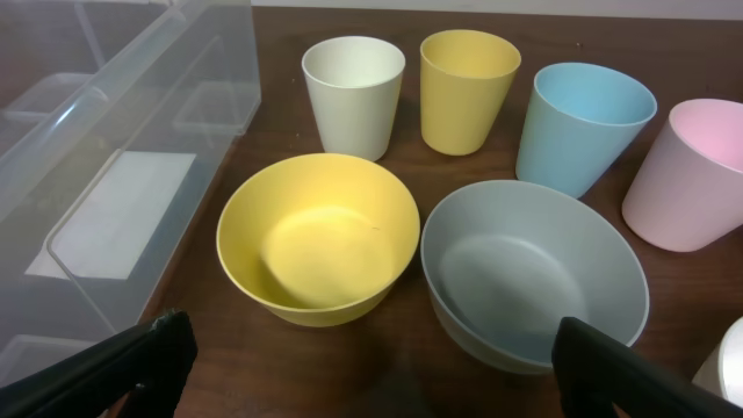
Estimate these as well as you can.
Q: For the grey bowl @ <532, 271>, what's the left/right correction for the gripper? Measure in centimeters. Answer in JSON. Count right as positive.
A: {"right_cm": 11.1}
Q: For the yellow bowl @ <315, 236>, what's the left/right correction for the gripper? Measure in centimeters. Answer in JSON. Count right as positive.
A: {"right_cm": -4.0}
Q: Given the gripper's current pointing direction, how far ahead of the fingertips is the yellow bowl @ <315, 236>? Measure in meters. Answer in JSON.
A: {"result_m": 0.169}
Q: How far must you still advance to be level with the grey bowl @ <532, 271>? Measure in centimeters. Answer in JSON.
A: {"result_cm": 14.4}
